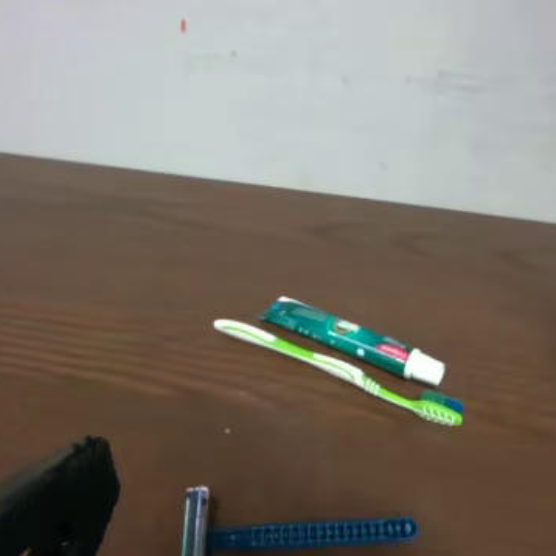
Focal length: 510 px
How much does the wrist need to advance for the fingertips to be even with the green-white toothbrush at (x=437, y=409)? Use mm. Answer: approximately 184 millimeters
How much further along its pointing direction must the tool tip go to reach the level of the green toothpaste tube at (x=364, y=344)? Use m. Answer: approximately 0.230 meters
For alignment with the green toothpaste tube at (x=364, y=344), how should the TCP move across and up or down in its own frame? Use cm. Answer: 1.5 centimeters to the right, then 12.4 centimeters down
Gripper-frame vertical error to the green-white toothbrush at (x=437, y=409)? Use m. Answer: 0.144 meters down
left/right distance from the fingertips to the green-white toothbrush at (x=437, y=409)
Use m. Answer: 0.061 meters to the right
